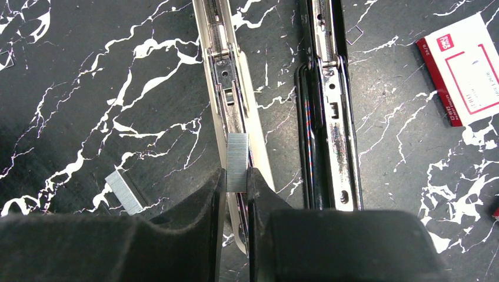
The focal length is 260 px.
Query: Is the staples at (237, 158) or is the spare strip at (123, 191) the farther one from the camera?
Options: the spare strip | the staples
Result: the spare strip
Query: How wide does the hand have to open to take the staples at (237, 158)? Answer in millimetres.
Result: 13 millimeters
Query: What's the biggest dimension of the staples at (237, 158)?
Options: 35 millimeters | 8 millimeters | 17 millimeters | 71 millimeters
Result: 35 millimeters
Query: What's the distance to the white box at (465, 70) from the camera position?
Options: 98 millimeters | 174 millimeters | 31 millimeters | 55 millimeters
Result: 174 millimeters
